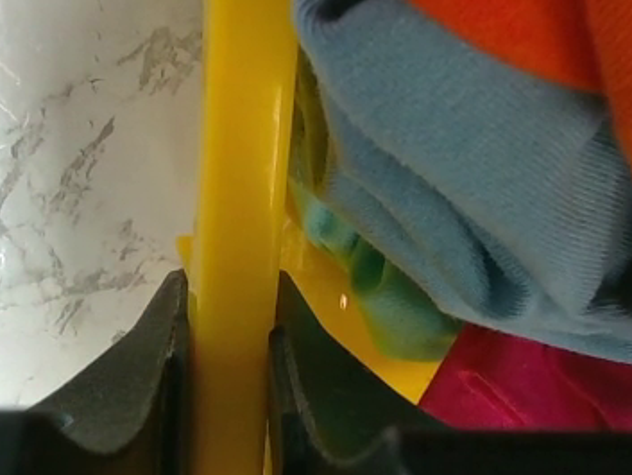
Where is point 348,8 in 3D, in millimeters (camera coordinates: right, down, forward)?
(4, -28, 86)

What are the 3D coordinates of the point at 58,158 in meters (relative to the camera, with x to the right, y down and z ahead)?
(-0.057, -0.017, 0.149)

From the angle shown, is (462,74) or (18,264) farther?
(18,264)

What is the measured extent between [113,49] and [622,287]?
0.106 metres

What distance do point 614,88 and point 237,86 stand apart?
4.8 cm

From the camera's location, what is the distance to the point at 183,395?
8.5 centimetres

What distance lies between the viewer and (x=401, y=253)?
4.48 inches

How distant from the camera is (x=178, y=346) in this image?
101 millimetres

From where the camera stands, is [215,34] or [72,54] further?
[72,54]

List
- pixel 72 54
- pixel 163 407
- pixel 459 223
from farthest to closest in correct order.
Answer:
1. pixel 72 54
2. pixel 459 223
3. pixel 163 407

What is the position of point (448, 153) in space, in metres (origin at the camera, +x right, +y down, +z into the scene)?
(0.016, -0.010, 0.087)

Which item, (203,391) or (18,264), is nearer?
(203,391)

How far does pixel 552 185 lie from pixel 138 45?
0.096 m

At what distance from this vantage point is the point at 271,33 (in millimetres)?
96

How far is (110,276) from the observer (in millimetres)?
164

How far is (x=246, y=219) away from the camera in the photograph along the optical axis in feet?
0.335

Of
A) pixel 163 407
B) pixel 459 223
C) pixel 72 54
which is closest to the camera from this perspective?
pixel 163 407

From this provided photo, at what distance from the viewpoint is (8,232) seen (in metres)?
0.152

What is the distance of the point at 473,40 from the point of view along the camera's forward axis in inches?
3.00

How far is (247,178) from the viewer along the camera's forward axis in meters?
0.101

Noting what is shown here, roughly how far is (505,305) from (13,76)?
106 mm

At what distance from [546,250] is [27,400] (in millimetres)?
133
